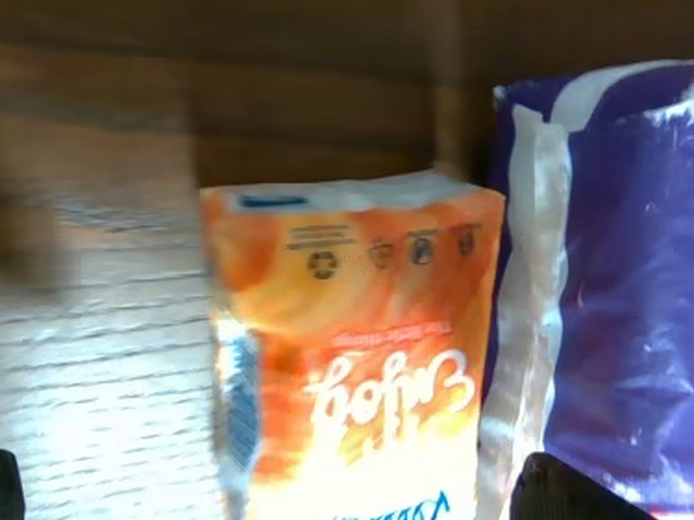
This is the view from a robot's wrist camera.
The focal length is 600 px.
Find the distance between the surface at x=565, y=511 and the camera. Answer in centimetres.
8.2 cm.
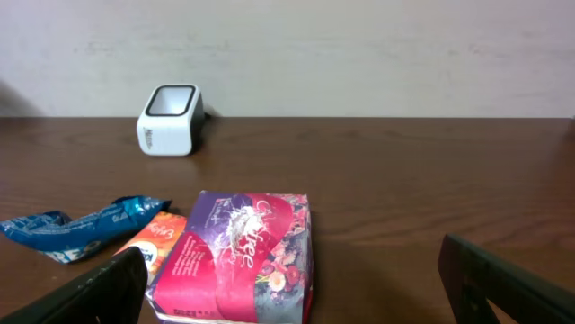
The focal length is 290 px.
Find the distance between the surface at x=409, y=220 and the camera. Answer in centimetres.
34.7 cm.
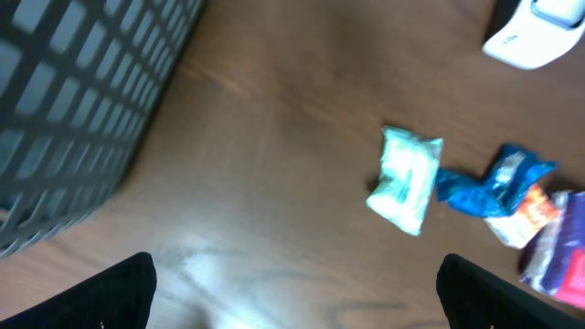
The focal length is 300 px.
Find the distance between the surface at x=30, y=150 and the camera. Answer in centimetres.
16.7 cm.
